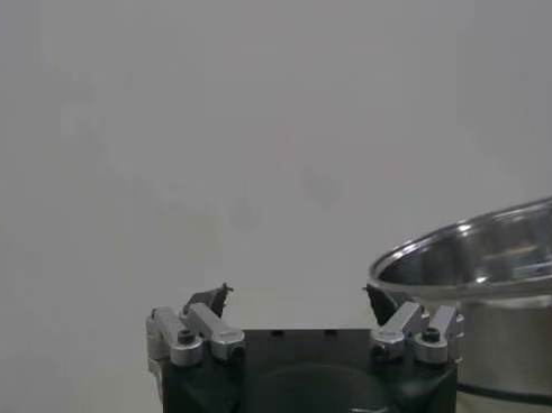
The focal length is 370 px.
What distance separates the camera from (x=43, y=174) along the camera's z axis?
1.805 ft

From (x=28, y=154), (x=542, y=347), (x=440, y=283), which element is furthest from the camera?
(x=28, y=154)

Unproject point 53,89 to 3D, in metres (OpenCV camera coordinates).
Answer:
(-0.328, -0.173, 0.544)

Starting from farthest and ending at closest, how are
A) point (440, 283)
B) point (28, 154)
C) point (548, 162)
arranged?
point (548, 162) > point (28, 154) > point (440, 283)

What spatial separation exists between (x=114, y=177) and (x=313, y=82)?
0.355 m

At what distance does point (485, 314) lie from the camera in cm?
21.8

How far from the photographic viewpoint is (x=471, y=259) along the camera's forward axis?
44.5 centimetres

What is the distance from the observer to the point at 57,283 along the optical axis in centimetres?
56.2

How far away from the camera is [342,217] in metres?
0.642

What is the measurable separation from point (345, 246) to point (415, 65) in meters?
0.345

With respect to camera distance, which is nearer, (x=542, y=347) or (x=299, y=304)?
(x=542, y=347)

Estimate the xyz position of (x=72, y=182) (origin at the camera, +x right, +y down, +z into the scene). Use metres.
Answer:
(-0.308, -0.036, 0.558)

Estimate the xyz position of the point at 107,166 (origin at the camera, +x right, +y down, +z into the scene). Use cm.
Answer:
(-25.8, -6.1, 56.6)

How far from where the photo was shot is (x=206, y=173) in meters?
0.593

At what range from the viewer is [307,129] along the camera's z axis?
2.040 feet

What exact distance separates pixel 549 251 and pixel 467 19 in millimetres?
462

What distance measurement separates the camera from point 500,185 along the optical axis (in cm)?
69.2

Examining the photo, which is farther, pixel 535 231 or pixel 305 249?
pixel 305 249

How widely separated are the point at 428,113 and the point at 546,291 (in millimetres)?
532

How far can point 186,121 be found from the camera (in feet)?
1.911

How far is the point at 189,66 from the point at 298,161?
0.228 metres

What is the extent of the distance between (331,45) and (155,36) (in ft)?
0.925
